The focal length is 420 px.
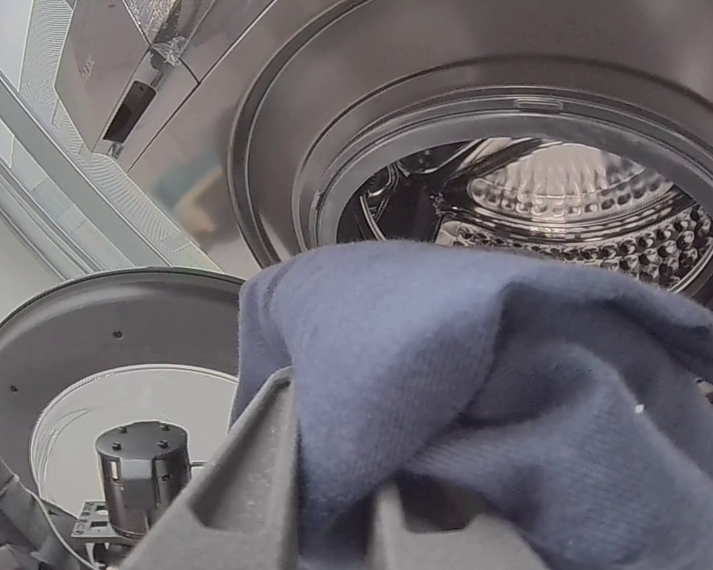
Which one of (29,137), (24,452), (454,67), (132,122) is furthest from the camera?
(29,137)

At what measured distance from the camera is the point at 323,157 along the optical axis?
26.2 cm

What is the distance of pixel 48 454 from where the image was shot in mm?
359

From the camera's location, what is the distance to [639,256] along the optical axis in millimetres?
482

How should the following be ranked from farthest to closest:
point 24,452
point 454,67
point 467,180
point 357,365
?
point 467,180 > point 24,452 > point 454,67 > point 357,365

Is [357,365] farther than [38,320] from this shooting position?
No

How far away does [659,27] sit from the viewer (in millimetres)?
124

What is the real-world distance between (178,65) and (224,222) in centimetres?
16.5

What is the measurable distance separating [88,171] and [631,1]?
2734 millimetres

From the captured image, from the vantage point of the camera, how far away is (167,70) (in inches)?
9.27

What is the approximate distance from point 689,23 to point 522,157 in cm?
43.1

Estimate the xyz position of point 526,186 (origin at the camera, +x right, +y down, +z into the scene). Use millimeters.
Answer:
(240, -128, 558)

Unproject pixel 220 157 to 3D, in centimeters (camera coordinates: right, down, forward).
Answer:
(-10.2, -9.2, 29.3)

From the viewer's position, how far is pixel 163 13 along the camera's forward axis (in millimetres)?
188

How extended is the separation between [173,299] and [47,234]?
3831 millimetres

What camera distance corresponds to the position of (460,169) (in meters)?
0.60

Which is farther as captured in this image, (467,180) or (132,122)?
(467,180)

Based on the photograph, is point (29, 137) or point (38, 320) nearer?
point (38, 320)

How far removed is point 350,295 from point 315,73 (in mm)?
166

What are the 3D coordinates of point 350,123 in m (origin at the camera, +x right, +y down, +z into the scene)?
(-0.003, -0.093, 0.232)

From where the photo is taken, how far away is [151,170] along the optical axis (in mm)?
354

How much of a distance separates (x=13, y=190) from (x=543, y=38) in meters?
4.22

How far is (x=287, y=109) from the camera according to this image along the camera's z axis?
0.776ft
